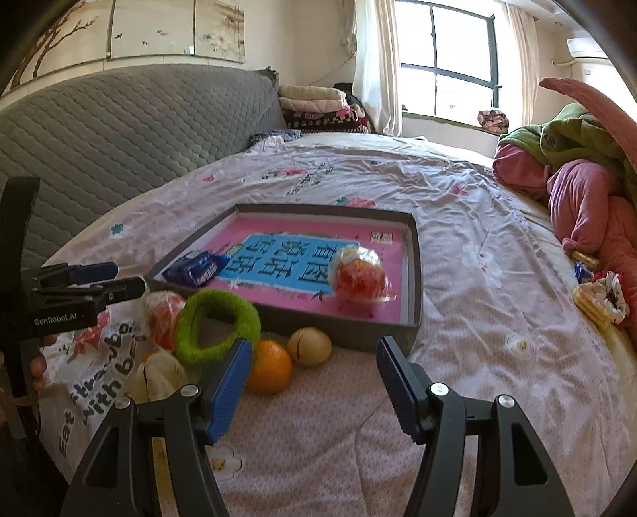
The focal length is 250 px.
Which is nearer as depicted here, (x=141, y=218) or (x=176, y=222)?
(x=176, y=222)

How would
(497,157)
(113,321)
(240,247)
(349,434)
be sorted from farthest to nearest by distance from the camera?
(497,157), (240,247), (113,321), (349,434)

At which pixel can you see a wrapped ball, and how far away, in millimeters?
[360,275], 196 millimeters

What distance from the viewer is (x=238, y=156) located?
79.4 centimetres

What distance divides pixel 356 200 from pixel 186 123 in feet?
2.940

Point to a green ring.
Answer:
(217, 324)

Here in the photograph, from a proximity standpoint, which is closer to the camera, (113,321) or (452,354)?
(452,354)

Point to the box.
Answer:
[414,255]

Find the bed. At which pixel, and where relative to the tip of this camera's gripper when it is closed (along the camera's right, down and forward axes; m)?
[458, 223], offset (0.250, -0.134, 0.243)

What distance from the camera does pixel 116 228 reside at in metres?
0.435

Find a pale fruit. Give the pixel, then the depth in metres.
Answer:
(311,345), 0.170 metres

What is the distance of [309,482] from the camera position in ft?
0.360

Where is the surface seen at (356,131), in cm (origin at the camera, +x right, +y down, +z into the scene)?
(31.7, -114.7, 164.5)

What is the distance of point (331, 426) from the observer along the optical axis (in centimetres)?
13.9

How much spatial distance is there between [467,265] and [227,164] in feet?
2.580

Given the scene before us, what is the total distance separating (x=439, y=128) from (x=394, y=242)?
2.712m

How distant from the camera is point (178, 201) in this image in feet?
1.693

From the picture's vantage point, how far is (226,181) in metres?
0.584

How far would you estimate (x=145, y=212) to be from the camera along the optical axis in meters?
0.478

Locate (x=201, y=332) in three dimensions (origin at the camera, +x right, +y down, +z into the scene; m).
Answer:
(-0.110, 0.052, 0.211)

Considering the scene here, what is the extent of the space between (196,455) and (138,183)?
0.934m

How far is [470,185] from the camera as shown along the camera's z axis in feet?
1.741
